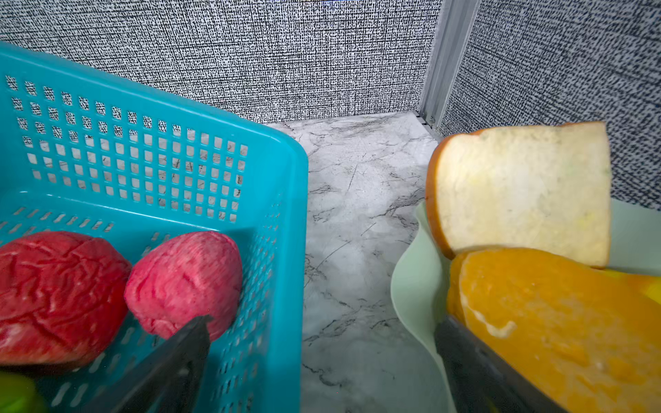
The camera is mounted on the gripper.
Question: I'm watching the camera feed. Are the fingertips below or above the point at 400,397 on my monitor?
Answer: The fingertips appear above the point at 400,397 in the shot.

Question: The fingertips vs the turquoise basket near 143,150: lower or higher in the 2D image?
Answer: In the 2D image, the fingertips appear lower than the turquoise basket near 143,150.

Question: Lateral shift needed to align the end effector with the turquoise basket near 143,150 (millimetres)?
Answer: Approximately 140 millimetres to the left.

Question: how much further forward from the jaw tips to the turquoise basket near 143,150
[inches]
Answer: Close to 4.4 inches.

